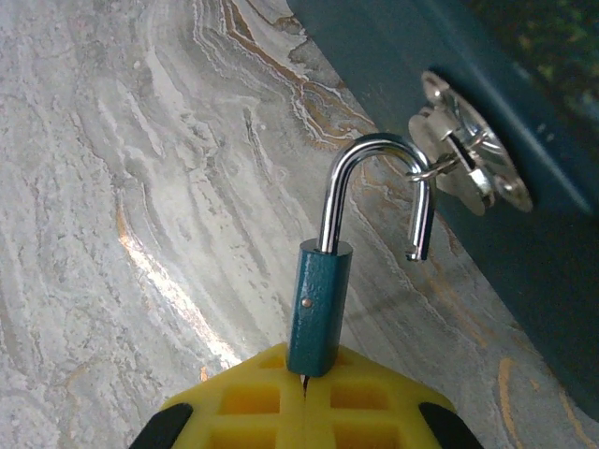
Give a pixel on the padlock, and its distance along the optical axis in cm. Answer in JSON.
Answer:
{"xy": [318, 303], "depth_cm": 6.8}

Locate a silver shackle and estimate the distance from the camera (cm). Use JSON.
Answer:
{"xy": [375, 141], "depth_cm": 6.4}

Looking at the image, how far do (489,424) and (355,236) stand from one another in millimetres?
66

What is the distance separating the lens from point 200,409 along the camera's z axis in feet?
0.21

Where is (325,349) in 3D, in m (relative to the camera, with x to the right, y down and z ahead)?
(0.005, 0.024, 0.071)

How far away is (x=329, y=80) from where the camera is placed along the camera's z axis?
0.380 feet

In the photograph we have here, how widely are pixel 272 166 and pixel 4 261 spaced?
10.8 cm

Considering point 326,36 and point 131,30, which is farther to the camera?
point 131,30

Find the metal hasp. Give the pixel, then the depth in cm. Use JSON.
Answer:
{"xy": [463, 151], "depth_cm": 5.6}

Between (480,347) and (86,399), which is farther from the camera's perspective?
(86,399)

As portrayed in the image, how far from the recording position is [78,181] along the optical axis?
0.13 metres

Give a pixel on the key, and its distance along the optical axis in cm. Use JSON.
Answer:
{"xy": [304, 380], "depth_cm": 7.3}

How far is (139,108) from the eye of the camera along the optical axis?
12.7 cm

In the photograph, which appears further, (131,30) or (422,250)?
(131,30)

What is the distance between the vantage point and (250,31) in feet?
0.40

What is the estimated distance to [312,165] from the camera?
11.6 centimetres

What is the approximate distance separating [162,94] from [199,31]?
0.03 metres

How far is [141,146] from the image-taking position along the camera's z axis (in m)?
0.13

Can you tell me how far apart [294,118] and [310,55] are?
0.02m

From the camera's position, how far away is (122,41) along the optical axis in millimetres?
130

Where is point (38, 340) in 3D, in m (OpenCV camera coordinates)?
(-0.095, 0.042, 0.131)
